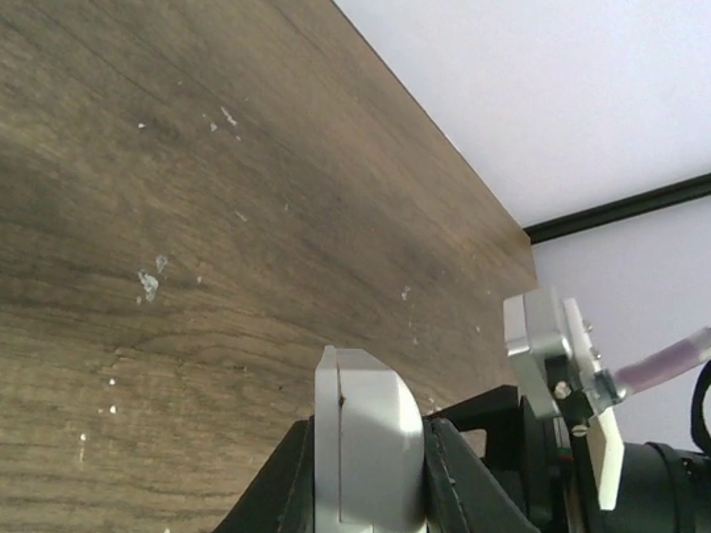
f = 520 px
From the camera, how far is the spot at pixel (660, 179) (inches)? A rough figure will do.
35 inches.
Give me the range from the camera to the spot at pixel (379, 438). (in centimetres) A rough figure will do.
8 centimetres.
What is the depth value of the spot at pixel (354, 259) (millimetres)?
432 millimetres.
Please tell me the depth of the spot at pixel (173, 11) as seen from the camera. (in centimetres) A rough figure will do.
33 centimetres.
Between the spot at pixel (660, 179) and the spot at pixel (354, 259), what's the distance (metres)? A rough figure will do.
0.71 metres.
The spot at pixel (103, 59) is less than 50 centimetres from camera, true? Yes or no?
Yes.
